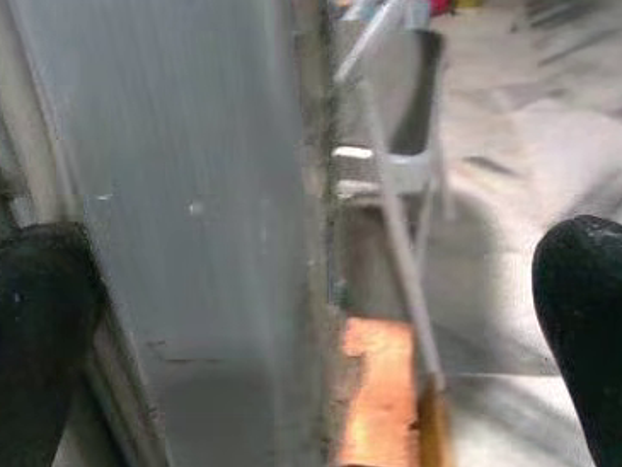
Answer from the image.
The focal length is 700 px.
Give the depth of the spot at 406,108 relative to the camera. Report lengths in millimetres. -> about 871 mm
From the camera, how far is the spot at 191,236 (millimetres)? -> about 89 mm
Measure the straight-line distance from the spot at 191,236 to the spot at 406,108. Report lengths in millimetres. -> about 808 mm
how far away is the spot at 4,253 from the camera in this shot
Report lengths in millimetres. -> about 82 mm
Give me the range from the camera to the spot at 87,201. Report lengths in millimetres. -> about 84 mm
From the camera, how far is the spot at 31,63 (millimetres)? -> about 75 mm
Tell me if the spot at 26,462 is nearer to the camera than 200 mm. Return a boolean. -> true
